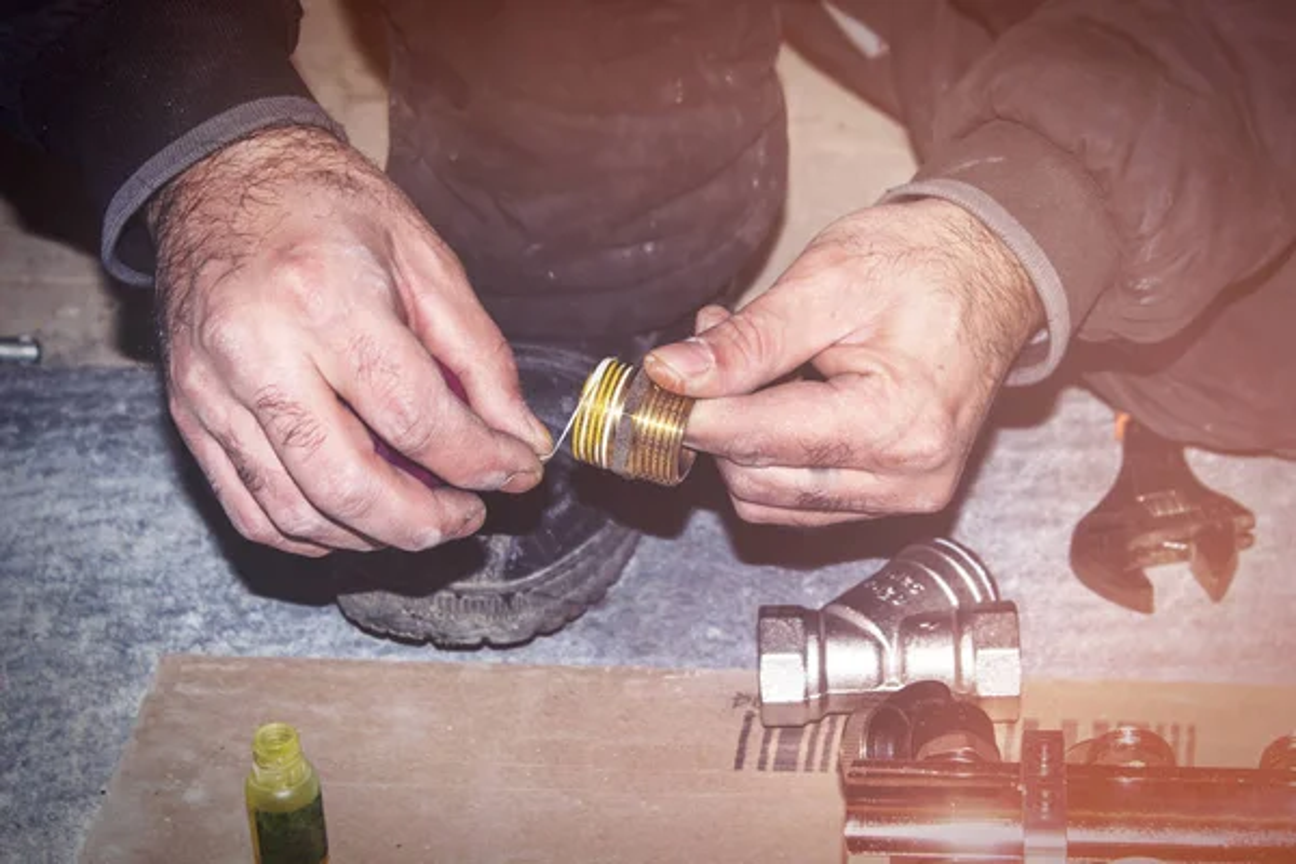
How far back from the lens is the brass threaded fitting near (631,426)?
23.9 inches
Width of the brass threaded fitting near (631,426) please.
1.2 inches
